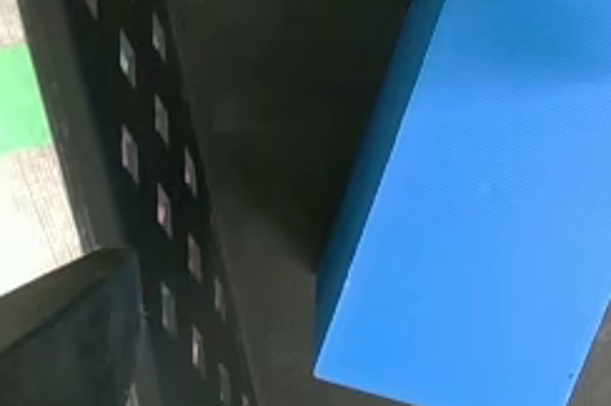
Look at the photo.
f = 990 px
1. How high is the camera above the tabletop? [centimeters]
It's 18.2 cm up.
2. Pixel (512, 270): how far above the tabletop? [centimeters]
It's 4.4 cm up.
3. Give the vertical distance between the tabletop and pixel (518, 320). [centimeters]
It's 4.4 cm up.
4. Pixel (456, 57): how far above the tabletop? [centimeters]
Its height is 4.4 cm.
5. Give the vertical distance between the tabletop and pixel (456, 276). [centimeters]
It's 4.4 cm up.
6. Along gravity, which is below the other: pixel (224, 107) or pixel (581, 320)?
It's pixel (224, 107).
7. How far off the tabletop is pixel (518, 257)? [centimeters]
It's 4.4 cm up.
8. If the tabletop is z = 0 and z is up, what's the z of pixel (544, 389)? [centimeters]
Its height is 4.4 cm.
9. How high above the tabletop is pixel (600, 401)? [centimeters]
It's 0.0 cm up.
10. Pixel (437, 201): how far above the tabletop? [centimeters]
Its height is 4.4 cm.
